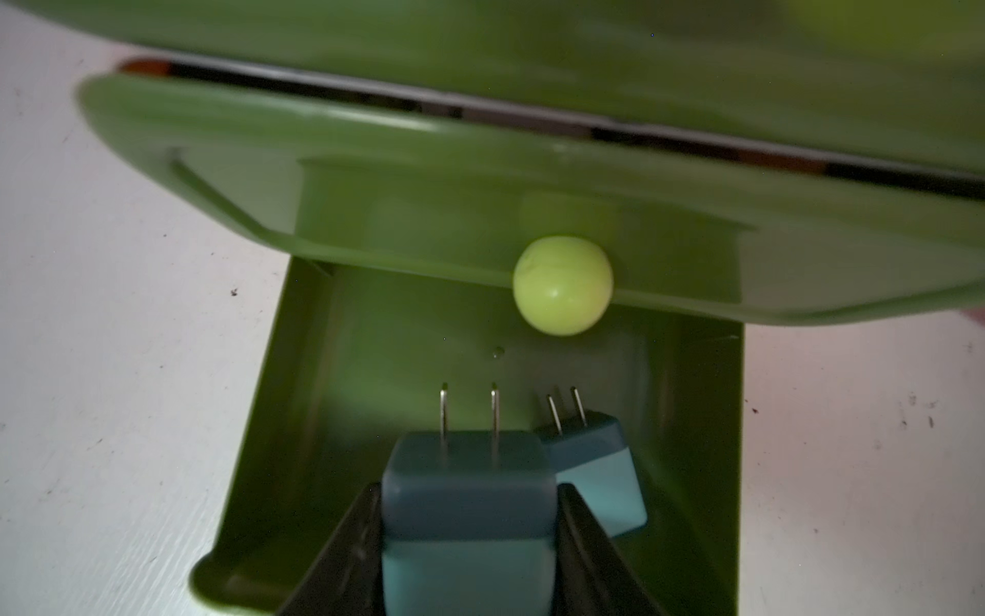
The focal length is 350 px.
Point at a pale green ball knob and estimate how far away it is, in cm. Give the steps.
Pixel: (562, 274)
Endpoints: (513, 285), (613, 285)
Size in pixels = 613 - 513 = 100 px
Actual size: about 2.3 cm
Distance from the camera = focal length * actual size / size in pixels = 350 * 2.3 / 100 = 8.0 cm
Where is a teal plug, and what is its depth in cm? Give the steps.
Pixel: (470, 488)
Endpoints: (381, 500), (556, 500)
Size in pixels = 556 - 381 = 175 px
Actual size: about 3.6 cm
Distance from the camera = focal length * actual size / size in pixels = 350 * 3.6 / 175 = 7.2 cm
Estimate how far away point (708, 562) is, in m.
0.142
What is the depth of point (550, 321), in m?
0.080
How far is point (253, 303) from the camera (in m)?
0.190
